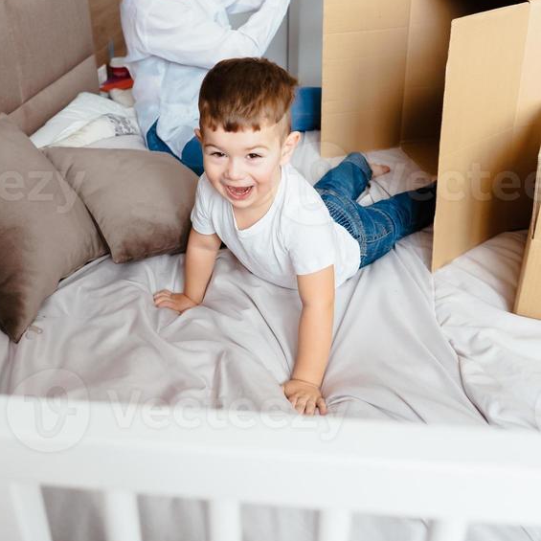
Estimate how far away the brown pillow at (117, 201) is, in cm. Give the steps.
Edges: (65, 179), (197, 179)
Real size ≈ 23.7 cm
Size in pixels = 197 - 65 = 132 px
Focal length ≈ 650 px
Depth = focal length × real size / size in pixels = 650 × 23.7 / 132 = 116.7 cm
